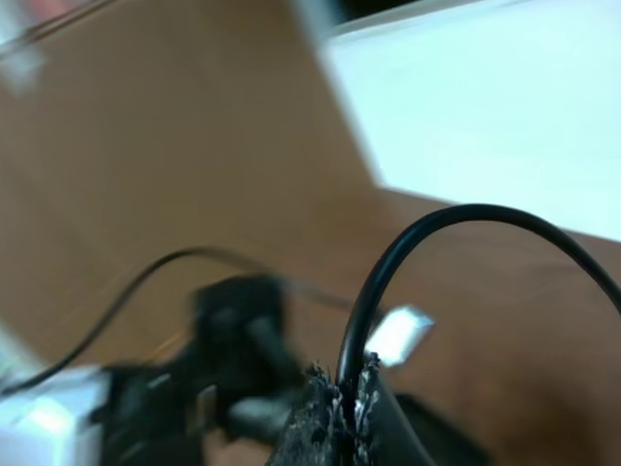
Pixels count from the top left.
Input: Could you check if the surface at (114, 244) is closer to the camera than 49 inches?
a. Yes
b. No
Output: a. Yes
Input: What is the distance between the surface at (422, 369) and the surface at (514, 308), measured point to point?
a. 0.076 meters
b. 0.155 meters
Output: b. 0.155 meters
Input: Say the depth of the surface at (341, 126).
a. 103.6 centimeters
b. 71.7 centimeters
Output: a. 103.6 centimeters
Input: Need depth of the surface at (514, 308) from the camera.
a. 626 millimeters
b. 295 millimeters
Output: a. 626 millimeters
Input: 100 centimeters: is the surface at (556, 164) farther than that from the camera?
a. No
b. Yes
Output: a. No
